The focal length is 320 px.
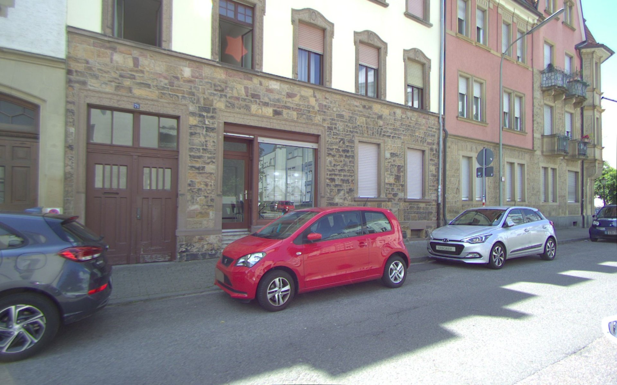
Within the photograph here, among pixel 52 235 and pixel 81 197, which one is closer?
pixel 52 235

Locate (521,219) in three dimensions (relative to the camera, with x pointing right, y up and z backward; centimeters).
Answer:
(561, -64, -842)

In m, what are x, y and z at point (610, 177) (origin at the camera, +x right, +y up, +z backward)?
(30.10, 1.71, -31.83)

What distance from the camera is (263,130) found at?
8.94 meters

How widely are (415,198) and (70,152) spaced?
10324 millimetres

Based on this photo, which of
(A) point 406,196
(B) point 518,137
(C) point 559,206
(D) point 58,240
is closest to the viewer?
(D) point 58,240

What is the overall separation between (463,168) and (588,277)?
812 centimetres

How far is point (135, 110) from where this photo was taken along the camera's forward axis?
23.8 feet

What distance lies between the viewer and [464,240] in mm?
7424

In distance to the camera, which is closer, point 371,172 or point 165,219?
point 165,219

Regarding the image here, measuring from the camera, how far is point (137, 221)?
24.0 ft

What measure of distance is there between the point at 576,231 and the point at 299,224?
1657 centimetres

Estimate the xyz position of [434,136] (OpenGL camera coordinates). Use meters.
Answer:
(4.88, 2.21, -12.50)

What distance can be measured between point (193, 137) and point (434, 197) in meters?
9.23

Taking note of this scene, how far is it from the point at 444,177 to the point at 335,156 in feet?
17.9

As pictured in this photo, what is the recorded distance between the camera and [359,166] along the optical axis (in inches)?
421

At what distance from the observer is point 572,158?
19.2 meters

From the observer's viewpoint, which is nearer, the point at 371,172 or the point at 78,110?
the point at 78,110

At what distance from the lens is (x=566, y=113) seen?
19.3 m

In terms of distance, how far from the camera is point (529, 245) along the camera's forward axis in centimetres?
832

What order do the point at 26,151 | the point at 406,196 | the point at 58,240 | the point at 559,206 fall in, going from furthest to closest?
the point at 559,206, the point at 406,196, the point at 26,151, the point at 58,240

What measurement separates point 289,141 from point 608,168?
38.7 meters

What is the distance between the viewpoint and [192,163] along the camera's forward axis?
7736 millimetres
